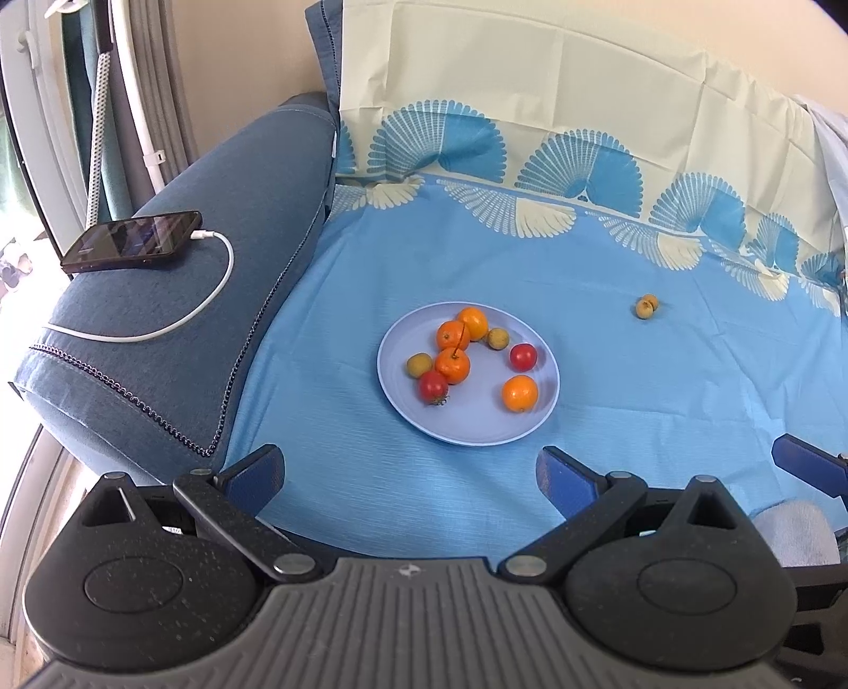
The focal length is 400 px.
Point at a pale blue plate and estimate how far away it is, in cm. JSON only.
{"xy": [472, 417], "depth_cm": 37.9}
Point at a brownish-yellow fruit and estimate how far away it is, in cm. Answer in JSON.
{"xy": [419, 364], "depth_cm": 39.4}
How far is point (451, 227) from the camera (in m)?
0.59
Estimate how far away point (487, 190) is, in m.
0.63
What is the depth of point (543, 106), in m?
0.56
